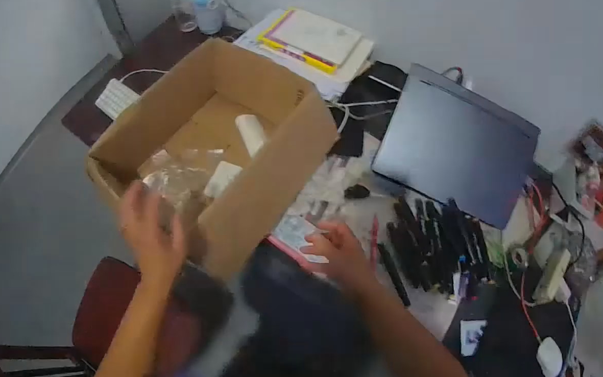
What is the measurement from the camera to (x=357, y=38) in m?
0.754

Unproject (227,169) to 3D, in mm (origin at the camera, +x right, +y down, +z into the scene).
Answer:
(-151, -38, 635)

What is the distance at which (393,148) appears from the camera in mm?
652

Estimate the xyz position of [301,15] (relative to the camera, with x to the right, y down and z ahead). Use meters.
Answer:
(0.003, -0.484, 0.788)

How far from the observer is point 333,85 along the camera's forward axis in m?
0.726

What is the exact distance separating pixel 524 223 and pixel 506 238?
9.5cm

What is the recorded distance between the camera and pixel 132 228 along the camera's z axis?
365mm

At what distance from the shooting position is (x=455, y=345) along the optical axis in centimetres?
55.8

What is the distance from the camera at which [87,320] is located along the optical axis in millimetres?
758

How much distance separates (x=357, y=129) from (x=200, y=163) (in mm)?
379

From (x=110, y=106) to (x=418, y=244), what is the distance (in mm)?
922

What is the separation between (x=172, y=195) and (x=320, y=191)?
0.308m

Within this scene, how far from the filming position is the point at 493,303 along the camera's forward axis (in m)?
0.581

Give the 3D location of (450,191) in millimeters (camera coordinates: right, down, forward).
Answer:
(328, 9, 639)

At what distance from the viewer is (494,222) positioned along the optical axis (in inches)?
24.49

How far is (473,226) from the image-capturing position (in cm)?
62.0

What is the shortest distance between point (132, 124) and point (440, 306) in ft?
2.426

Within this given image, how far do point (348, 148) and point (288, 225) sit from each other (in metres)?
0.225
